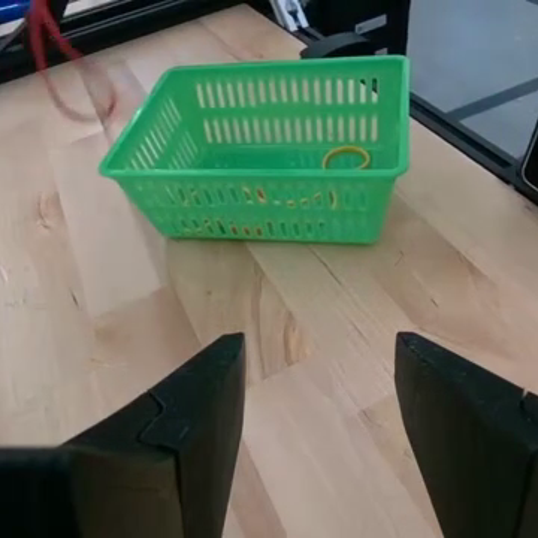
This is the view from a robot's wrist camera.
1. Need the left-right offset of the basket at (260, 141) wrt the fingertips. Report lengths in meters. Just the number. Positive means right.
-0.023
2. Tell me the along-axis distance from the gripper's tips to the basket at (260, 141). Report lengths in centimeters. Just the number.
24.0
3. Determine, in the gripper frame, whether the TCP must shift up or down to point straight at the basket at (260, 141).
up
